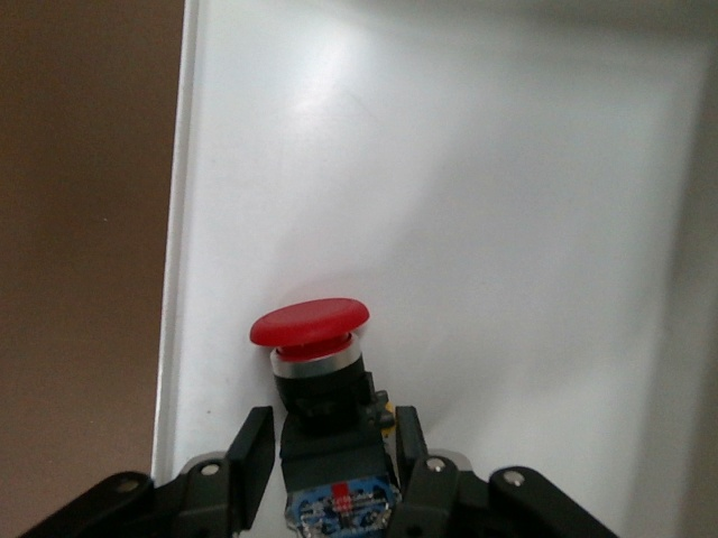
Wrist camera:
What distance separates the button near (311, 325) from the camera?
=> 139 mm
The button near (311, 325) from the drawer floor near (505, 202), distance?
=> 85 mm
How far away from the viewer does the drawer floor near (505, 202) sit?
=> 162 mm
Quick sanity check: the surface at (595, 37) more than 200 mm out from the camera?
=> no
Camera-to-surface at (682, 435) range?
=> 174 mm
